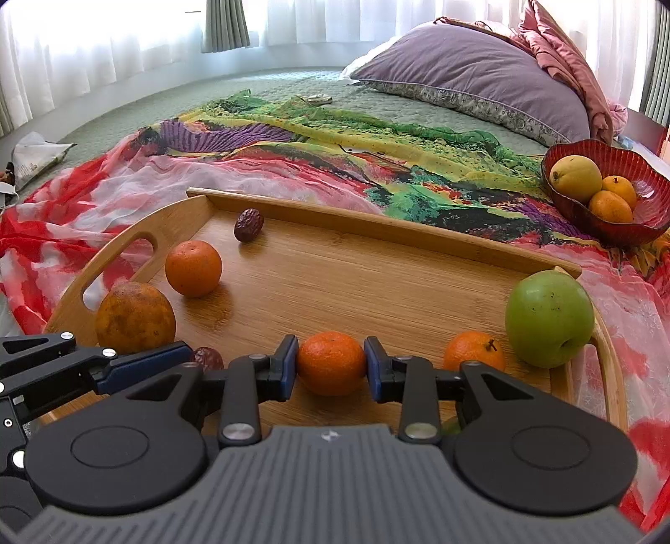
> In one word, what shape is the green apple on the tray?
Round
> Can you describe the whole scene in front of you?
A wooden tray holding several fruits sits on a colourful patterned cloth, with my gripper's jaws around an orange fruit in the foreground. A red bowl of fruit is off to the right, and a purple pillow lies behind it. Sheer white curtains hang along the bright windows in the background.
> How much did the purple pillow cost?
I can't tell from the photo.
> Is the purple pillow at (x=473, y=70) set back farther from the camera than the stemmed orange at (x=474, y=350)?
yes
